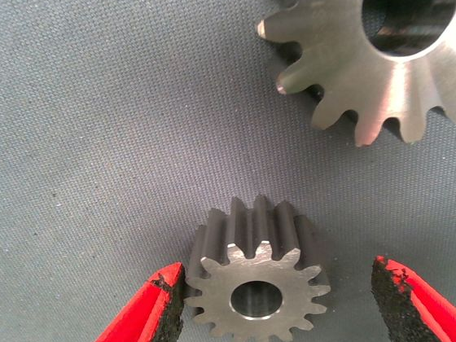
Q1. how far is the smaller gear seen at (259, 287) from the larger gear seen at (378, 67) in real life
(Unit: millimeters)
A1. Roughly 68 mm.

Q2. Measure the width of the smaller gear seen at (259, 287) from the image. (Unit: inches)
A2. Something like 1.5 in.

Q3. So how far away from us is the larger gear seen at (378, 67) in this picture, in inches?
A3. The larger gear seen at (378, 67) sits about 2.3 in away.

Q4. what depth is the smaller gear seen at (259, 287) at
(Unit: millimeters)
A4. Around 94 mm.

